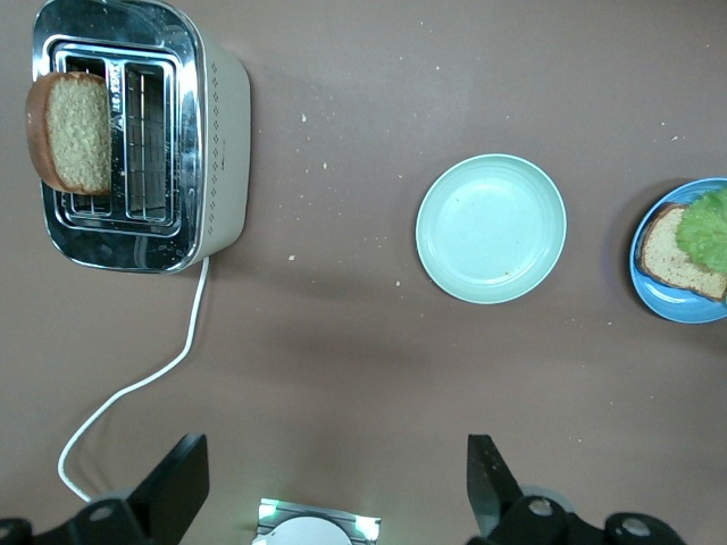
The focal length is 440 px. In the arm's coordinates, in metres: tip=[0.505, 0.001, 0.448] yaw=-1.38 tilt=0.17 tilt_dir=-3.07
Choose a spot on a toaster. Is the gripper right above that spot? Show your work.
Toaster: pixel (173, 209)
Spot straight below the gripper: (366, 239)
Gap right in the image: about -0.177 m
Gap up in the image: about 0.063 m
Image right, in the arm's axes = (cos(yaw), sin(yaw)) = (cos(-1.38), sin(-1.38)) = (0.190, -0.982)
Image up, in the arm's axes = (-sin(yaw), cos(yaw)) = (0.982, 0.190)
Move = gap right * image right + gap up * image up = -0.177 * (0.190, -0.982) + 0.063 * (0.982, 0.190) = (0.028, 0.186) m
Goal = tip + move = (0.505, 0.001) + (0.028, 0.186) = (0.533, 0.187) m
Length of the move = sqrt(0.028^2 + 0.186^2) = 0.188 m
Lined up (within 0.02 m)? 0.188 >= 0.02, so no
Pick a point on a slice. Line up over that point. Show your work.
Slice: pixel (66, 105)
Spot straight below the gripper: (366, 239)
Gap right in the image: about -0.247 m
Gap up in the image: about 0.155 m
Image right, in the arm's axes = (cos(yaw), sin(yaw)) = (cos(-1.38), sin(-1.38)) = (0.190, -0.982)
Image up, in the arm's axes = (-sin(yaw), cos(yaw)) = (0.982, 0.190)
Move = gap right * image right + gap up * image up = -0.247 * (0.190, -0.982) + 0.155 * (0.982, 0.190) = (0.105, 0.272) m
Goal = tip + move = (0.505, 0.001) + (0.105, 0.272) = (0.610, 0.273) m
Length of the move = sqrt(0.105^2 + 0.272^2) = 0.292 m
Already lined up (within 0.02 m)? 0.292 >= 0.02, so no
